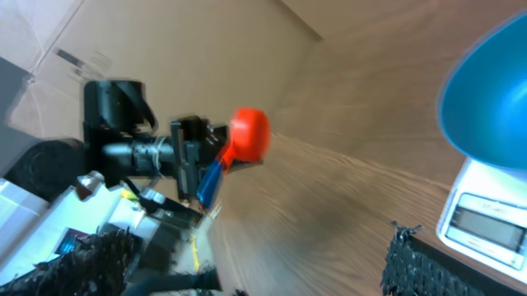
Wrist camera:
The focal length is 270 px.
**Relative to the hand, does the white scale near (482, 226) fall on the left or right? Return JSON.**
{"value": "right"}

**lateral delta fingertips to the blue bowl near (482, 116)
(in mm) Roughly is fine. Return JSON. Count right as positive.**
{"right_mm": 232}

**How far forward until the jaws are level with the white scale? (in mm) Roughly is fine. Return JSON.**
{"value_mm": 139}

